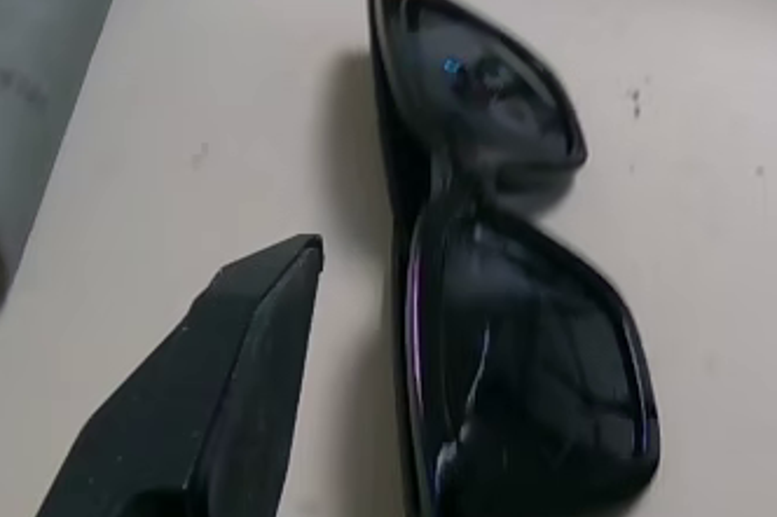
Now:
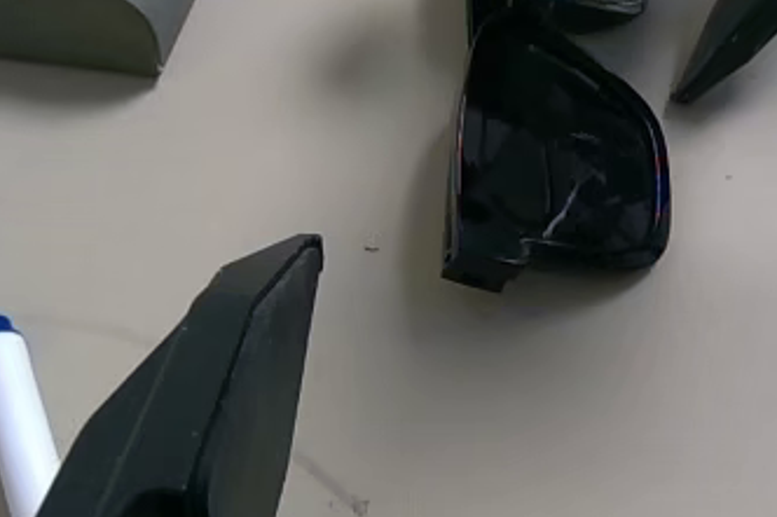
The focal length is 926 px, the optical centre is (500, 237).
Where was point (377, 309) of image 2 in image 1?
out of view
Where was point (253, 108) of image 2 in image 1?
[135, 327]
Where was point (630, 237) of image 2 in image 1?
[618, 458]
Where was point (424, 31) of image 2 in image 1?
[335, 204]
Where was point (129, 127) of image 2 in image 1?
out of view
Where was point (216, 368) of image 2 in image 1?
on the gripper
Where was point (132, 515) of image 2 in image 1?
on the gripper
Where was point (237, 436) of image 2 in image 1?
on the gripper
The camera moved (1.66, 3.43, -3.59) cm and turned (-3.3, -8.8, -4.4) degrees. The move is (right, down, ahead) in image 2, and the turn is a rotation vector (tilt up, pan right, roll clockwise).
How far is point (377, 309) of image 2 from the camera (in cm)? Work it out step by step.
Same point in image 1: out of view, so can't triangulate
Depth: about 19.7 cm
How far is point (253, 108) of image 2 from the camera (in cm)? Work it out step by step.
Same point in image 1: (135, 327)
Lens distortion: small
With the camera's turn undone = (135, 327) rotated by (3.3, 8.8, 4.4) degrees = (288, 249)
Parallax in y = 249 - 108 = 141 px
Pixels from centre = 249 - 237 = 12 px
Depth = (focal length * move down - pixels from centre * move ahead) / parallax = (926 * 3.43 - 12 * (-3.59)) / 141 = (3176.18 - (-43.08)) / 141 = 3219.26 / 141 = 22.8 cm
